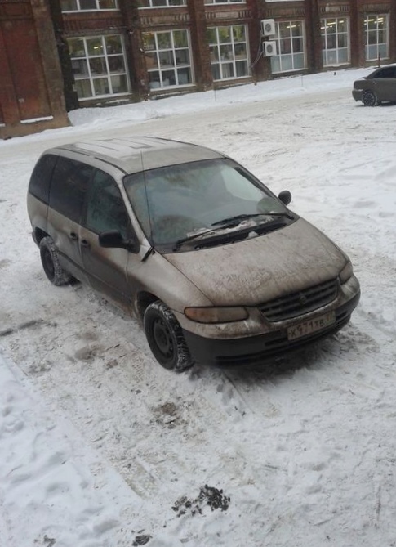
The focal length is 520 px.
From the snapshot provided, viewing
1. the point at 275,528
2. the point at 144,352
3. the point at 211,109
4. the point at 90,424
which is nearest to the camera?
the point at 275,528

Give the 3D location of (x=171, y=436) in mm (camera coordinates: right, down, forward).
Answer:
(-189, 1177, 3770)

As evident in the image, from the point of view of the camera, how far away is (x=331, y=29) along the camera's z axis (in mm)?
35812

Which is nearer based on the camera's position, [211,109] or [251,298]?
[251,298]

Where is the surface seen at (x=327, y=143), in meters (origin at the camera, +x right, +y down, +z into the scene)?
(3.22, -3.22, 12.92)

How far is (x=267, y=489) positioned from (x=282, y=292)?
4.80ft

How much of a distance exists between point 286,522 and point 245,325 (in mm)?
1409

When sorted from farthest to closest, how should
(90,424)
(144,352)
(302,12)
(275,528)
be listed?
(302,12) > (144,352) > (90,424) > (275,528)

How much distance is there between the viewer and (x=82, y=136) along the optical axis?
20344mm

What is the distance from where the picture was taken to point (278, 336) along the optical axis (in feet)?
13.0

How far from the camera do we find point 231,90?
30.4 meters

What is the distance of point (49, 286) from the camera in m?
6.73

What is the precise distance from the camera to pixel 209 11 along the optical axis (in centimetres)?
2978

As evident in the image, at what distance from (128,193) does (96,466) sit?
250 cm

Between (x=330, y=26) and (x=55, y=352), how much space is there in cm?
3686

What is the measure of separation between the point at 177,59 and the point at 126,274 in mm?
27909

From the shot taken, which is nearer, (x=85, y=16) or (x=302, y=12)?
(x=85, y=16)

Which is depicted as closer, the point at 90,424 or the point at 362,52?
the point at 90,424

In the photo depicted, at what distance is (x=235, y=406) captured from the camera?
3.97m

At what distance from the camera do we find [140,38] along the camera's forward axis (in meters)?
27.6

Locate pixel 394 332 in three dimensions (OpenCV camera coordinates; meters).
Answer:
(1.82, 0.54, 4.80)

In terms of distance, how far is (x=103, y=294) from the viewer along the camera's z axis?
5387mm

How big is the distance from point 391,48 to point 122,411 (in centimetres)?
4256
